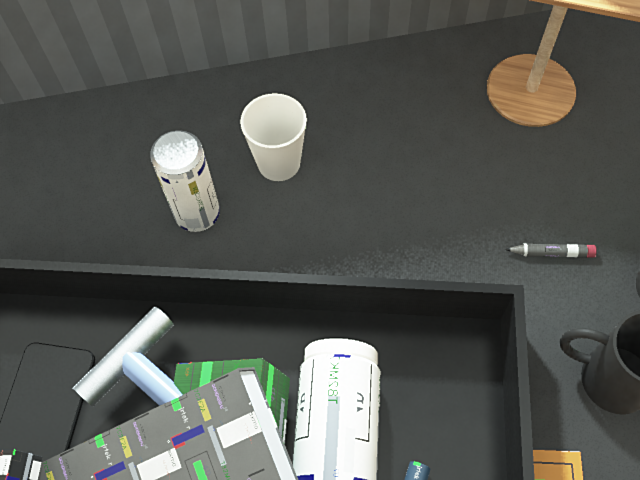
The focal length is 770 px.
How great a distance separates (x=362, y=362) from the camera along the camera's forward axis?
0.735 meters

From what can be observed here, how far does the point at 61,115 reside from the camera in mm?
967

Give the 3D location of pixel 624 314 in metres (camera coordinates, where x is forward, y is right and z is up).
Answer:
(0.832, 0.328, -0.080)

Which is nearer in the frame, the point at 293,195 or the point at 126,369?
the point at 126,369

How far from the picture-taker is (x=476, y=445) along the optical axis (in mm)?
769

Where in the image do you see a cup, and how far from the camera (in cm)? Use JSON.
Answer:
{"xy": [272, 129], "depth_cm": 91.0}

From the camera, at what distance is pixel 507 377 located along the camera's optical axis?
776 millimetres

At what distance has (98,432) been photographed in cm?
78.4

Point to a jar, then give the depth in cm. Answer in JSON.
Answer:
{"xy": [338, 412], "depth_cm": 70.8}

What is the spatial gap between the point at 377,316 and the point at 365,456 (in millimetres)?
176

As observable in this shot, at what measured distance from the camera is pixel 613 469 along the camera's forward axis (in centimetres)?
76.1

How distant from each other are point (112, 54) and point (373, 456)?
1.863ft

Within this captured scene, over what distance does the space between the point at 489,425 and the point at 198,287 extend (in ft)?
1.076

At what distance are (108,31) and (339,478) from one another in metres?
0.571

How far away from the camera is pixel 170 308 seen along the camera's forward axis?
0.842 metres

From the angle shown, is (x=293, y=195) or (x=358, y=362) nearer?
(x=358, y=362)

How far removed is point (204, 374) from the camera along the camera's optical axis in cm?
73.5

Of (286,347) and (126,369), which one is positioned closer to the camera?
(126,369)

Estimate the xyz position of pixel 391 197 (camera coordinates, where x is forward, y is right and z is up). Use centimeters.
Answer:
(90.4, 8.4, 5.0)
